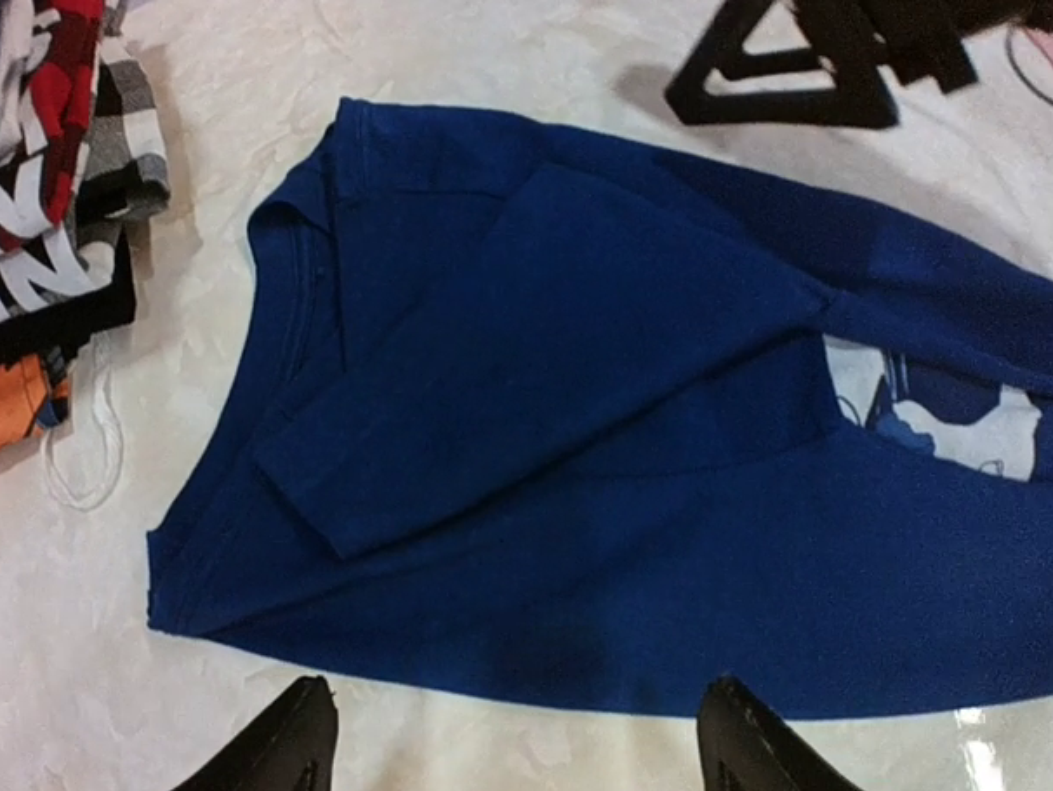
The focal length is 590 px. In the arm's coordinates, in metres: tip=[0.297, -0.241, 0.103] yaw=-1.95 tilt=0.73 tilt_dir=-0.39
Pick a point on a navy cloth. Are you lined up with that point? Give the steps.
Navy cloth: at (532, 456)
Going straight down, the gripper lands at: (514, 652)
Offset right in the picture ≈ 0.006 m
Offset up in the picture ≈ 0.064 m
Picture right, in the arm's axes = (cos(yaw), sin(yaw)) = (cos(-1.95), sin(-1.95)) = (-0.370, -0.929)
Picture up, in the arm's axes = (-sin(yaw), cos(yaw)) = (0.929, -0.370)
Move = offset right * picture right + offset up * picture up = 0.006 * (-0.370, -0.929) + 0.064 * (0.929, -0.370) = (0.057, -0.029) m
New position = tip + move = (0.297, -0.241) + (0.057, -0.029) = (0.354, -0.270) m
Distance to move = sqrt(0.057^2 + (-0.029)^2) = 0.064 m
Lined up (within 0.02 m)? 0.064 >= 0.02, so no
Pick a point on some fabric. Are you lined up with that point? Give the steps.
Fabric: at (16, 200)
Going straight down, the gripper lands at: (514, 652)
Offset right in the picture ≈ -0.158 m
Offset up in the picture ≈ 0.124 m
Picture right, in the arm's axes = (cos(yaw), sin(yaw)) = (cos(-1.95), sin(-1.95)) = (-0.370, -0.929)
Picture up, in the arm's axes = (-sin(yaw), cos(yaw)) = (0.929, -0.370)
Move = offset right * picture right + offset up * picture up = -0.158 * (-0.370, -0.929) + 0.124 * (0.929, -0.370) = (0.174, 0.101) m
New position = tip + move = (0.297, -0.241) + (0.174, 0.101) = (0.471, -0.140) m
Distance to move = sqrt(0.174^2 + 0.101^2) = 0.201 m
Lined up (within 0.02 m)? 0.201 >= 0.02, so no
